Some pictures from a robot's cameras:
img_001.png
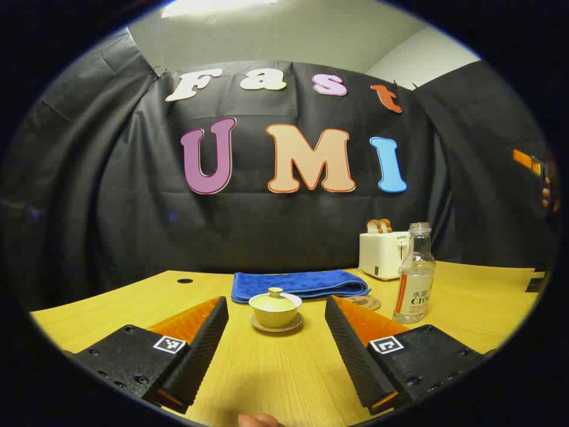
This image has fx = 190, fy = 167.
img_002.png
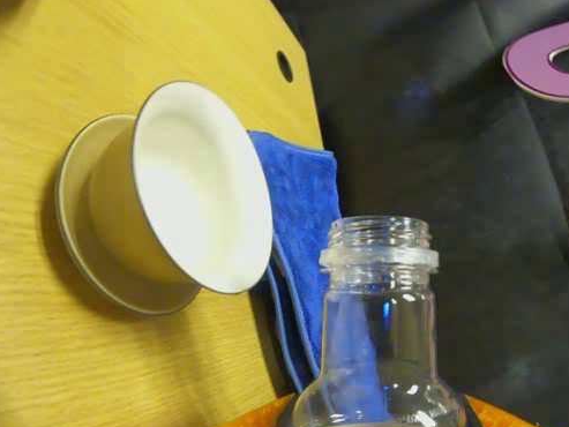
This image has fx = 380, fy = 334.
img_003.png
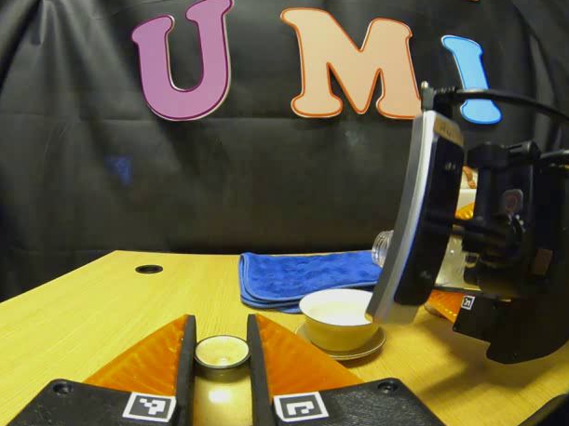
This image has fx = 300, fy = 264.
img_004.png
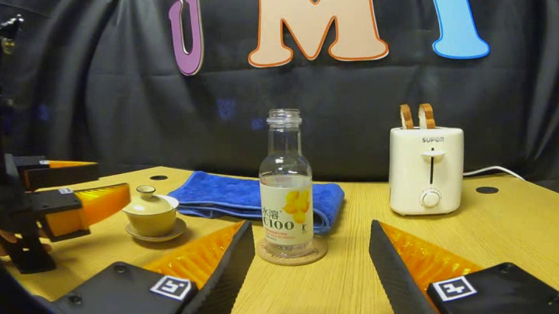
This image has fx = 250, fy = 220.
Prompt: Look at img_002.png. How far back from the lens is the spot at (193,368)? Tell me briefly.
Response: It's 6.8 inches away.

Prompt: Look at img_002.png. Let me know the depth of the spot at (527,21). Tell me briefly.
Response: About 19.5 inches.

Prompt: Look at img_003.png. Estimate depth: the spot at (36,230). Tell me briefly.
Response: The depth is 20.0 inches.

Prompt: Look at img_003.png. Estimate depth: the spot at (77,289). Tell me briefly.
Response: Roughly 14.4 inches.

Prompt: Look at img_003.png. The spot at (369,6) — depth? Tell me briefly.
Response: It's roughly 22.9 inches from the lens.

